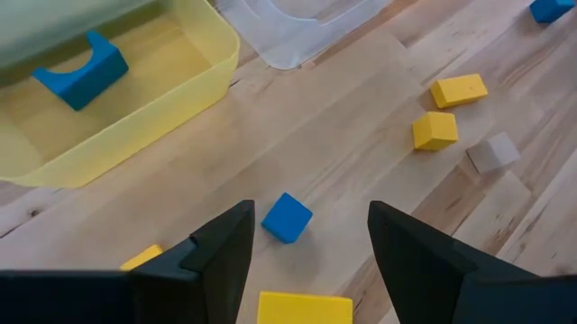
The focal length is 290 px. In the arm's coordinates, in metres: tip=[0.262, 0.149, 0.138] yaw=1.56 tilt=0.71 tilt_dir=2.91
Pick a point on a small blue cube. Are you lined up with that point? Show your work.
Small blue cube: pixel (288, 217)
Spot straight below the gripper: (271, 245)
Offset right in the image: about 0.010 m
Offset up in the image: about 0.019 m
Image right, in the arm's axes = (cos(yaw), sin(yaw)) = (cos(1.56), sin(1.56)) = (0.011, 1.000)
Image up, in the arm's axes = (-sin(yaw), cos(yaw)) = (-1.000, 0.011)
Move = offset right * image right + offset up * image up = 0.010 * (0.011, 1.000) + 0.019 * (-1.000, 0.011) = (-0.019, 0.010) m
Target = tip + move = (0.262, 0.149) + (-0.019, 0.010) = (0.243, 0.159) m
Length of the move = sqrt((-0.019)^2 + 0.010^2) = 0.021 m
Lined up (within 0.02 m)? 0.021 >= 0.02, so no
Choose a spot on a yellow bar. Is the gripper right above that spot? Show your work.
Yellow bar: pixel (305, 309)
Spot straight below the gripper: (271, 245)
Offset right in the image: about 0.027 m
Offset up in the image: about -0.050 m
Image right, in the arm's axes = (cos(yaw), sin(yaw)) = (cos(1.56), sin(1.56)) = (0.011, 1.000)
Image up, in the arm's axes = (-sin(yaw), cos(yaw)) = (-1.000, 0.011)
Move = offset right * image right + offset up * image up = 0.027 * (0.011, 1.000) + (-0.050) * (-1.000, 0.011) = (0.050, 0.026) m
Target = tip + move = (0.262, 0.149) + (0.050, 0.026) = (0.312, 0.175) m
Length of the move = sqrt(0.050^2 + 0.026^2) = 0.056 m
Lined up (within 0.02 m)? 0.056 >= 0.02, so no
